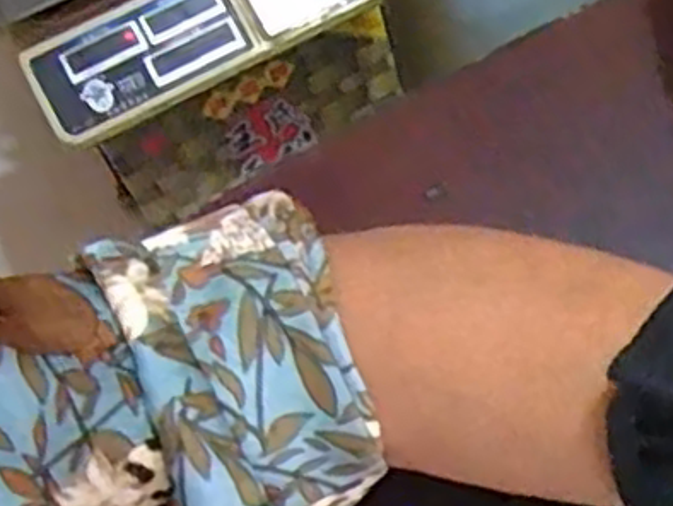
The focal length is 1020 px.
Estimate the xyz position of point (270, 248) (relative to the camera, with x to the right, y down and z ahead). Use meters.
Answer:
(-0.016, -0.001, 0.254)

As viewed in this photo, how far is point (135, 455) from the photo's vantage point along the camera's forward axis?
0.236m

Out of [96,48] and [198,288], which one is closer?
[198,288]

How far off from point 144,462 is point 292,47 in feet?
2.367

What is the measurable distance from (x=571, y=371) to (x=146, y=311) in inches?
3.86

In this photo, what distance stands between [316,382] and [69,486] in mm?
59

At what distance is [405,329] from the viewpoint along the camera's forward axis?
245 mm

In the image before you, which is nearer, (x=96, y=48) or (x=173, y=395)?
(x=173, y=395)

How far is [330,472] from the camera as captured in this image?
0.829 feet

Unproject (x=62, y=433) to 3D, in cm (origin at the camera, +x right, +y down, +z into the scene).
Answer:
(-5.8, 3.8, 22.3)

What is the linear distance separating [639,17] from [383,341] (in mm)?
217

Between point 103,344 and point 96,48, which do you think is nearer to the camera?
point 103,344

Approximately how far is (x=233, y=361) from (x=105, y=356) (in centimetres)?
2.9

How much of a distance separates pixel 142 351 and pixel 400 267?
0.215 ft

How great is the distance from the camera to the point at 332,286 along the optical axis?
257mm

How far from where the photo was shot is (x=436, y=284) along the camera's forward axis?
0.801 feet

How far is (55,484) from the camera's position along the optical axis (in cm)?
21.9

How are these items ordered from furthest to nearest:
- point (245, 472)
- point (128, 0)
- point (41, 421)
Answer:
point (128, 0) → point (245, 472) → point (41, 421)

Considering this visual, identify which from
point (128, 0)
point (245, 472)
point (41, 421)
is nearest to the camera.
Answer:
point (41, 421)

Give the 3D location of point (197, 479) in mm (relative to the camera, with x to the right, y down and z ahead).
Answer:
(-31, 51, 234)

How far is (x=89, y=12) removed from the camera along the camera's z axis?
0.909m

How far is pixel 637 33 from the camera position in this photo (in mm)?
397

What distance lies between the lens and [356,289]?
0.259 m
